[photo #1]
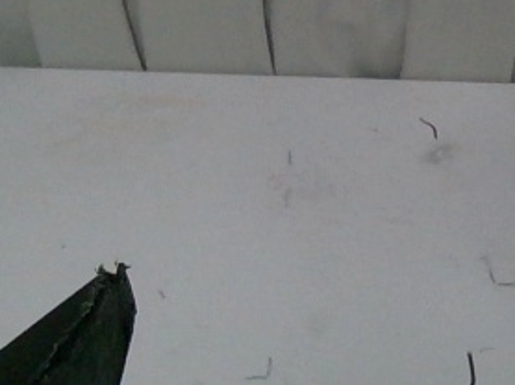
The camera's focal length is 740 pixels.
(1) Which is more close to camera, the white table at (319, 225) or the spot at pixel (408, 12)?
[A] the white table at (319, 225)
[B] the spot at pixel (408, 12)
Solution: [A]
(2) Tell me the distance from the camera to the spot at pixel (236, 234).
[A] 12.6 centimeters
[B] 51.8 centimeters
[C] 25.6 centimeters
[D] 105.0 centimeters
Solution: [B]
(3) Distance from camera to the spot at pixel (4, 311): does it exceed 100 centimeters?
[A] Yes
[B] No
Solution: [B]
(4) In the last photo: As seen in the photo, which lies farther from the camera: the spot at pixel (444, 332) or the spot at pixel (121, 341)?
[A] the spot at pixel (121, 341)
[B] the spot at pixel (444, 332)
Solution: [B]
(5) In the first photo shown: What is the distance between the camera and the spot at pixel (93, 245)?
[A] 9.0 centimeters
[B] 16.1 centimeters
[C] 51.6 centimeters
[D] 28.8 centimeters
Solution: [C]
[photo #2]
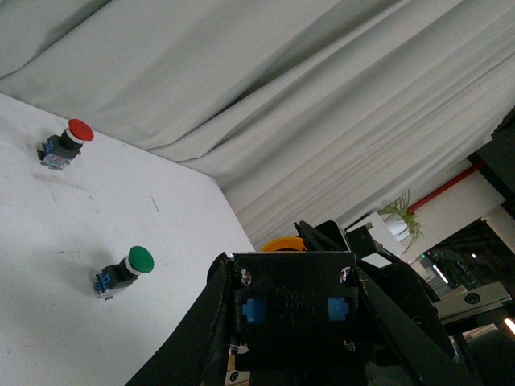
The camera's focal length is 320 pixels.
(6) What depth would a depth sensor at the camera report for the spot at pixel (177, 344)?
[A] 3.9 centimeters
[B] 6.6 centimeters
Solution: [B]
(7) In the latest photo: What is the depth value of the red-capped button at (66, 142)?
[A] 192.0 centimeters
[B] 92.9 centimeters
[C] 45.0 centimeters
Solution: [C]
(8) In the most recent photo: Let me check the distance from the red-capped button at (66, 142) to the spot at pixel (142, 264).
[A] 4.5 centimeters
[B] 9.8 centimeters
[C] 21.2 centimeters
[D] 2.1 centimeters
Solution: [C]
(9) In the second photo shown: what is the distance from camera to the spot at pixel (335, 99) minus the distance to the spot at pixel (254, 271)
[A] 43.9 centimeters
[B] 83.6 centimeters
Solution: [B]
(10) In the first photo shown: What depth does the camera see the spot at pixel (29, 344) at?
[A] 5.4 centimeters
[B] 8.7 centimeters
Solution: [B]
